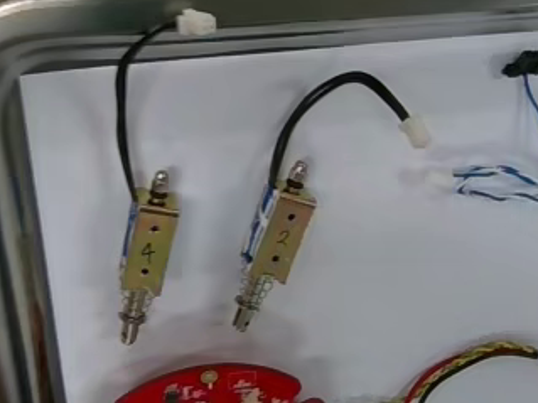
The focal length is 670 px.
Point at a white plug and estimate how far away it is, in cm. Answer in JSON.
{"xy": [191, 21], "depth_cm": 17.0}
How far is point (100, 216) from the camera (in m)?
0.21
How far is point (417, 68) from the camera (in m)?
0.22
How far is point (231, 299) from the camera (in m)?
0.23
